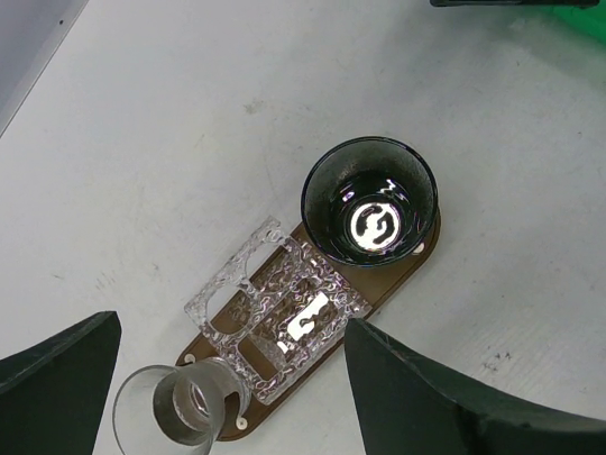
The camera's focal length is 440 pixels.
which closer to fingertip, the dark cup at (x=370, y=202) or the tray at (x=387, y=283) The nearer one: the dark cup.
